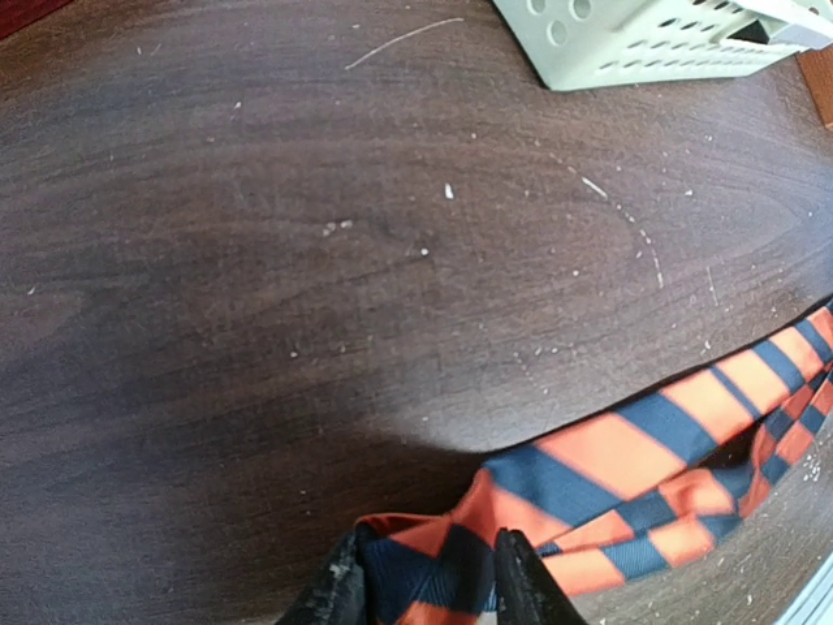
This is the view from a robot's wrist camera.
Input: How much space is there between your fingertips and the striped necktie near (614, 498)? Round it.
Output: 8 cm
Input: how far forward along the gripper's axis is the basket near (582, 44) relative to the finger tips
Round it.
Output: 9 cm
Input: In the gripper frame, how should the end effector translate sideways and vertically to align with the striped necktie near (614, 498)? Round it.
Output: right by 7 cm and down by 3 cm
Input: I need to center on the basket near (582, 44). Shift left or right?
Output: right
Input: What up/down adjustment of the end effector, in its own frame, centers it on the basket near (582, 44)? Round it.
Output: up by 12 cm
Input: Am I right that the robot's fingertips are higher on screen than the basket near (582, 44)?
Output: no
